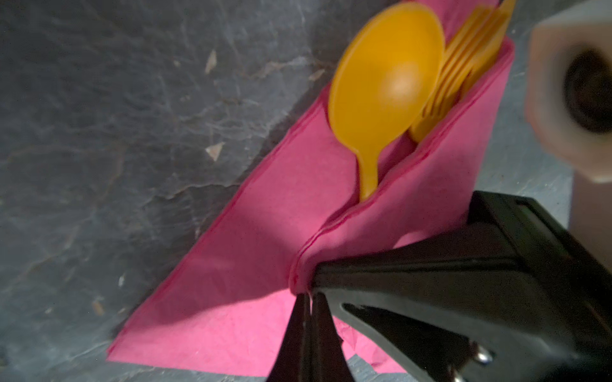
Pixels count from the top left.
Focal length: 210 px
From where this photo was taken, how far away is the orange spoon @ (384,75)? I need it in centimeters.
~7.3 centimeters
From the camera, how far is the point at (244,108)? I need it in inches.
~2.7 inches
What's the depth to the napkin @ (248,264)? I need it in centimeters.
~8.8 centimeters
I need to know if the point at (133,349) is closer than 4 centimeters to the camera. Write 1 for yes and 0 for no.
0
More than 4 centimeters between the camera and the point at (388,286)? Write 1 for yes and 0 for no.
1
